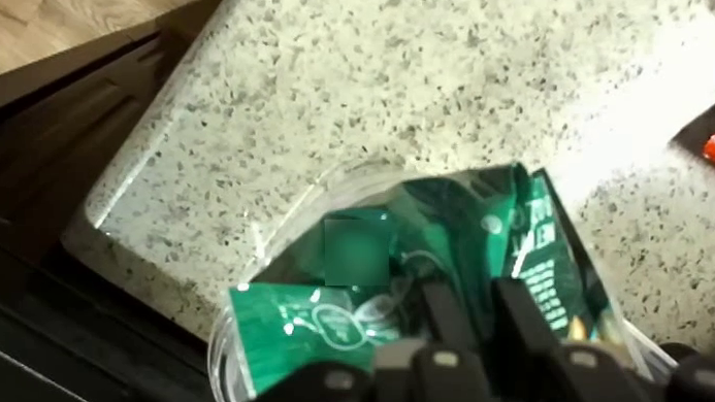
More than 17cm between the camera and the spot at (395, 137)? yes
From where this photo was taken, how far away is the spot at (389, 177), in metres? The depth is 0.338m.
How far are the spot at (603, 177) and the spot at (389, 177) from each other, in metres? About 0.102m apart.
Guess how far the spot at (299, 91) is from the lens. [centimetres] It's about 33.5cm away.
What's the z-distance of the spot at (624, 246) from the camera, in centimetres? The camera is 36.7cm from the spot at (624, 246).
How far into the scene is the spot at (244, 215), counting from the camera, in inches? Looks like 13.7in.
